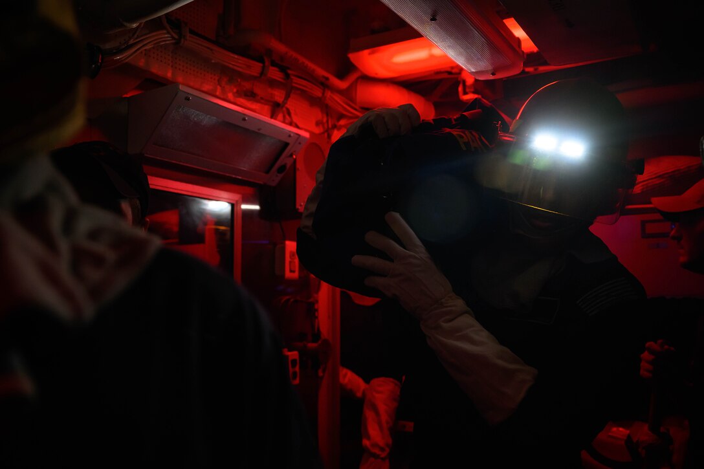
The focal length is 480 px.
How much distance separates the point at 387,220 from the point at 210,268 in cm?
99

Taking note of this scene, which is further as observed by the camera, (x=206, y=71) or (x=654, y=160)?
(x=654, y=160)

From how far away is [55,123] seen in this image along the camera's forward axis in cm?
44

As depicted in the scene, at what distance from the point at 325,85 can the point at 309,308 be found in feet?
5.32

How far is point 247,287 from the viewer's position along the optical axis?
2.97 m

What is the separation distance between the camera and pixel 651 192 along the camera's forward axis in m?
3.29

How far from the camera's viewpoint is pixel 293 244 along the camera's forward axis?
3197 millimetres

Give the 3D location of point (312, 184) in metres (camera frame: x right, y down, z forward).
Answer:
(-0.27, -0.35, 3.30)

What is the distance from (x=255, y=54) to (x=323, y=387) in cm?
234

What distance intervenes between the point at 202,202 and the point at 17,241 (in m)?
2.33

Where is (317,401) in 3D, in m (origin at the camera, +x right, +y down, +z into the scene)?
(-0.25, 1.21, 3.47)

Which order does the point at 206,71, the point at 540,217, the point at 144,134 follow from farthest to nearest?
1. the point at 206,71
2. the point at 144,134
3. the point at 540,217

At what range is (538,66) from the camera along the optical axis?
3531 mm

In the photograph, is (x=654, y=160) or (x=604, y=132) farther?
(x=654, y=160)

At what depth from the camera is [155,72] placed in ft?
7.60

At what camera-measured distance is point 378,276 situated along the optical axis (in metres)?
1.61

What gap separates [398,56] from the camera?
3309 mm

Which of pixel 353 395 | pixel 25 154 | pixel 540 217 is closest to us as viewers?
pixel 25 154

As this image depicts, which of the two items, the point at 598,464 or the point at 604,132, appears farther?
the point at 598,464

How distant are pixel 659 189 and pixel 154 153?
3197mm

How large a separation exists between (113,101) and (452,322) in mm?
1802

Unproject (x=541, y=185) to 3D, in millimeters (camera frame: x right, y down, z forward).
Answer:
(608, -155, 1533)

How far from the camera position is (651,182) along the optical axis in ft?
10.7
